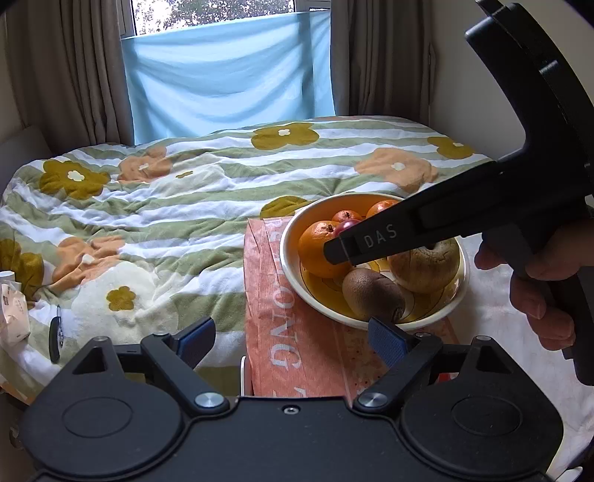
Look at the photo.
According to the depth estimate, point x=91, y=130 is 1.014 m from the camera.
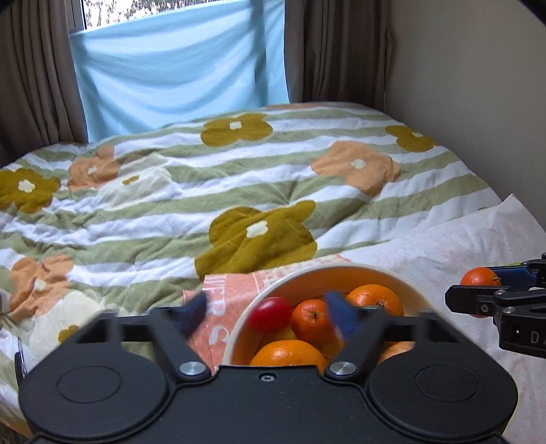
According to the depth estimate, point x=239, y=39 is 1.009 m from the camera.
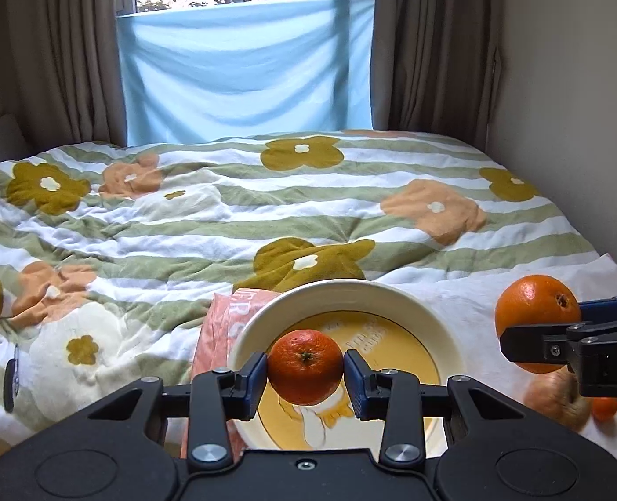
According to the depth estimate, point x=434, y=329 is 0.279 m from the camera.
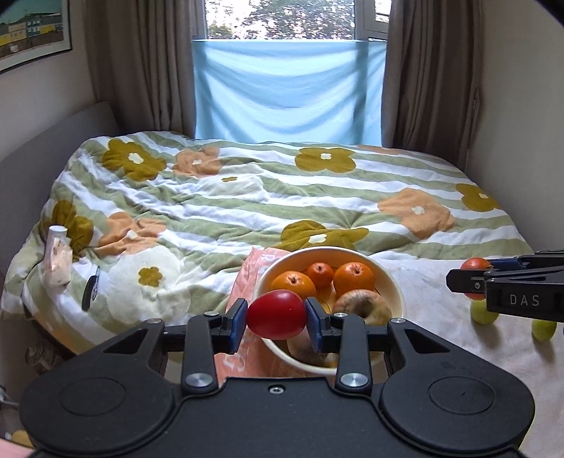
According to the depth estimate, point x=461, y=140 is 1.156 m from the camera.
